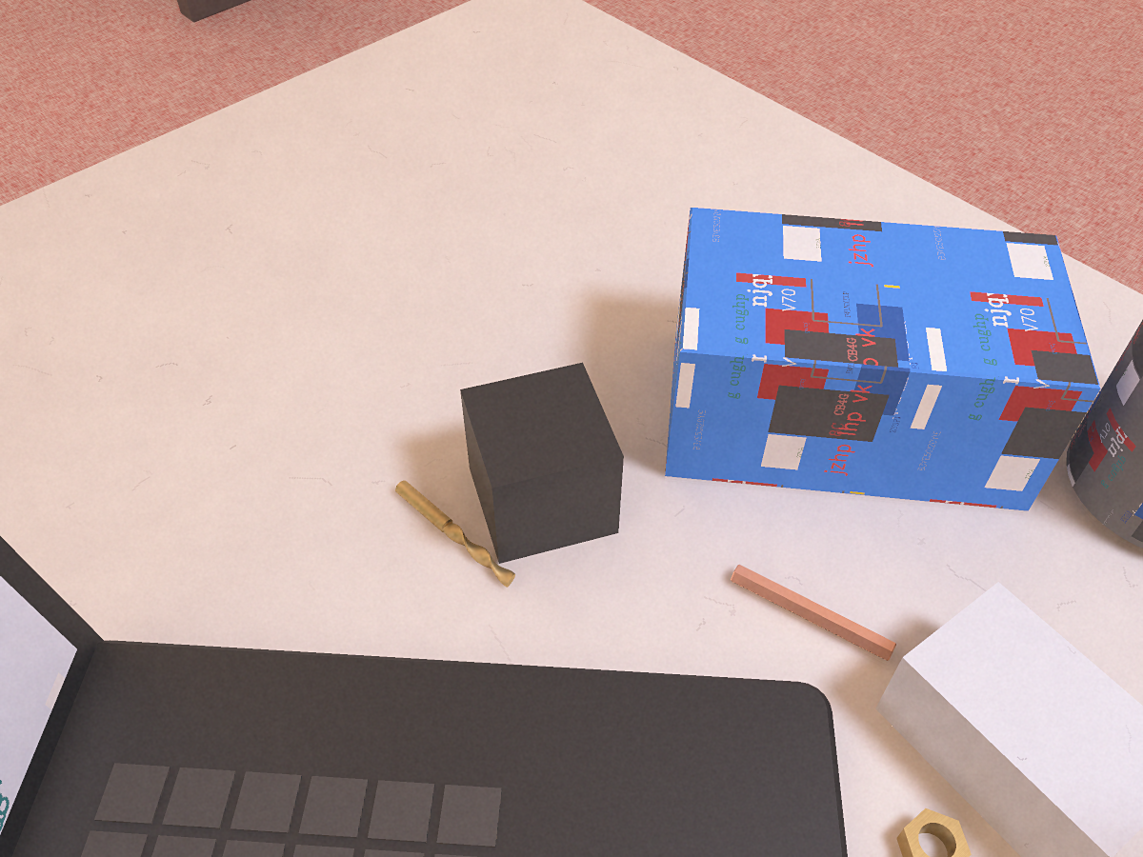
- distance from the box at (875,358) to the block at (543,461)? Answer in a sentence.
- The block at (543,461) lies at a distance from the box at (875,358) of about 110 millimeters.
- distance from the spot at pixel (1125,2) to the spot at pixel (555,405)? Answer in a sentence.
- The spot at pixel (555,405) lies at a distance from the spot at pixel (1125,2) of about 1981 millimeters.
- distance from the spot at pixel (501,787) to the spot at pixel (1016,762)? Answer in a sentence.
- The spot at pixel (1016,762) lies at a distance from the spot at pixel (501,787) of about 140 millimeters.
